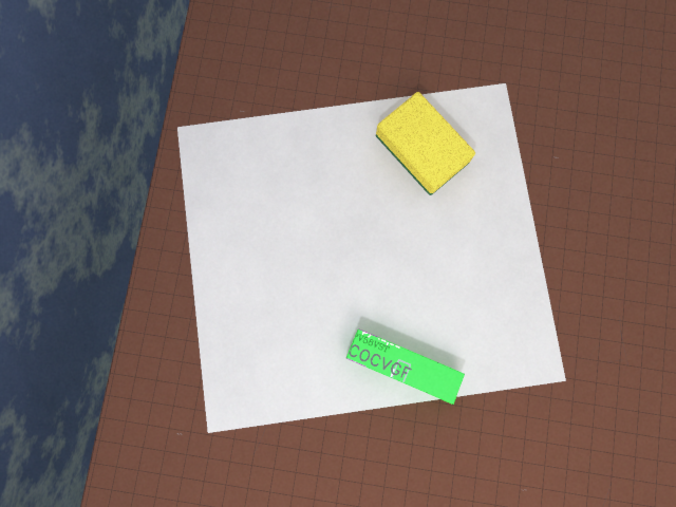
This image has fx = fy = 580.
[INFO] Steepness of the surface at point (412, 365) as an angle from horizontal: 0 degrees
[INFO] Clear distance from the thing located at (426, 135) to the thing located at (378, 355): 6.1in
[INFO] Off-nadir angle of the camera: 10 degrees
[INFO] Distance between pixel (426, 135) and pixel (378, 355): 8.7in
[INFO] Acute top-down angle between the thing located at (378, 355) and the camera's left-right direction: 23 degrees
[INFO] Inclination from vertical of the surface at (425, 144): 90 degrees
